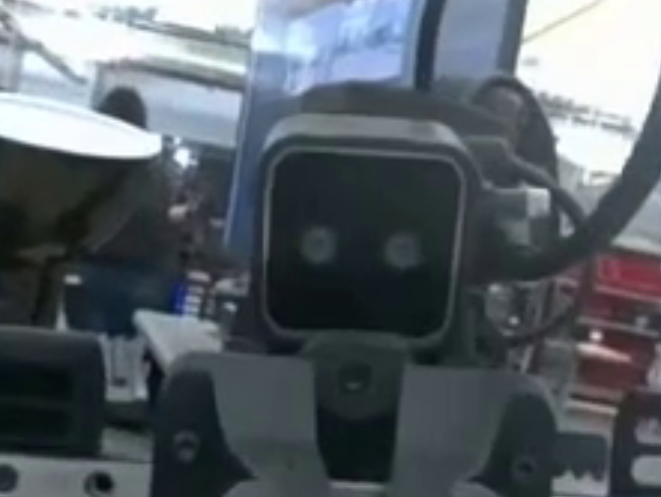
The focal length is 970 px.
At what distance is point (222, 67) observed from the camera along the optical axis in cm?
472.3

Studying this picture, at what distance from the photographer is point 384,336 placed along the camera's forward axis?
0.203 metres

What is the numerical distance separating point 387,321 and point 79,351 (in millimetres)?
68

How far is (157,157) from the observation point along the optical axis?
1.645 feet

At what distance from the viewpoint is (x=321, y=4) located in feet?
3.895

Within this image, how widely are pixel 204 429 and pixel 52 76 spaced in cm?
478.4

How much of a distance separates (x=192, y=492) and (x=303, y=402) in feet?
0.085

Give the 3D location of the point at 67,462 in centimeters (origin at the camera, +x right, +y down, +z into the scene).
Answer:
(-5.6, 4.5, 19.8)

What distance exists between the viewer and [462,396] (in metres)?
0.180

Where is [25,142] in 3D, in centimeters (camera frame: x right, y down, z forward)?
(-14.1, -4.8, 44.3)

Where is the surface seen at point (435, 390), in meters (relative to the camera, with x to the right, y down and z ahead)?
(0.019, 0.027, 0.180)

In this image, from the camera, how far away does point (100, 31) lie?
4.692 m

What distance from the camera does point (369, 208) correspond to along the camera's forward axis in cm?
21.1

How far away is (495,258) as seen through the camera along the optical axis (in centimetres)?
21.7

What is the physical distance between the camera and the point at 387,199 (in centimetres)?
21.1
